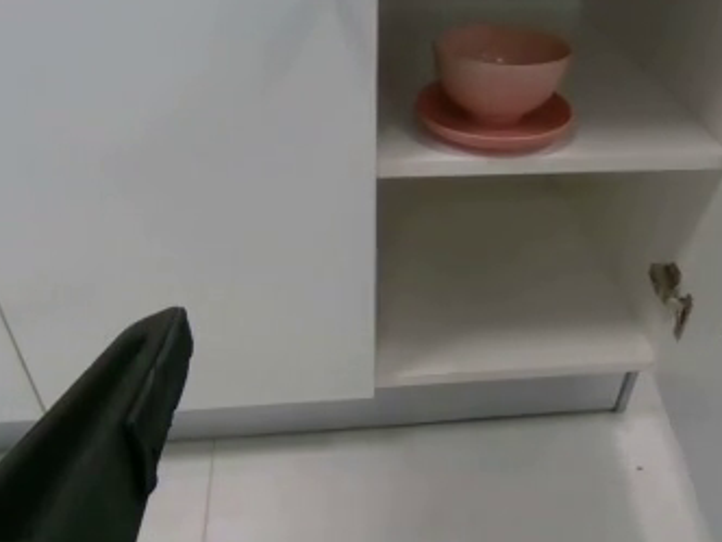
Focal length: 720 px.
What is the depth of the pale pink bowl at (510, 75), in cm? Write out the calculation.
Actual span ≈ 12.8 cm
Endpoints: (438, 75), (564, 75)
Span in pixels = 564 - 438 = 126 px
Distance = focal length · actual span / span in pixels = 720 · 12.8 / 126 = 73.1 cm
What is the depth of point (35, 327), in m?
0.741
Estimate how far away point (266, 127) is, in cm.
63.7
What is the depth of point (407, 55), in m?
0.898
